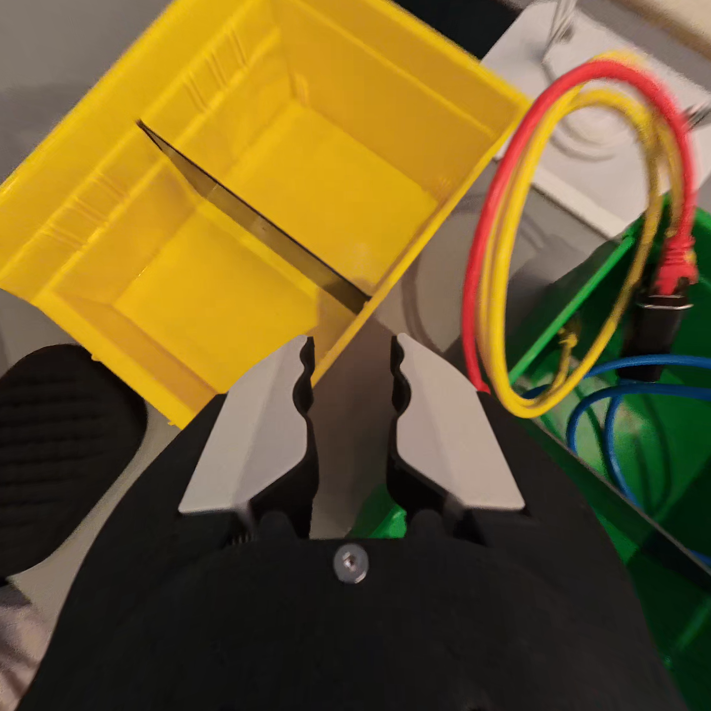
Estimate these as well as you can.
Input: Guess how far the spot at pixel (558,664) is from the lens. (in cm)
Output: About 4.0 cm.
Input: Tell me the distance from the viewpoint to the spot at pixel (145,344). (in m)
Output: Maybe 0.247 m.
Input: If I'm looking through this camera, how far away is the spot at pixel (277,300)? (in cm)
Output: About 26.6 cm.
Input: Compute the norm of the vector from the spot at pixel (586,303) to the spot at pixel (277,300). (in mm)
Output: Looks like 266 mm.
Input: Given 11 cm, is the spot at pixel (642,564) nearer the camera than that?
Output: no
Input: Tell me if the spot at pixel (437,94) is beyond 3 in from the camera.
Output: yes
